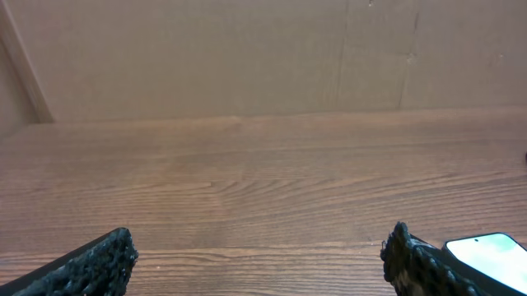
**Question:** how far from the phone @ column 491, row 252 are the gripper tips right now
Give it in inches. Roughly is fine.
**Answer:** approx 12 inches

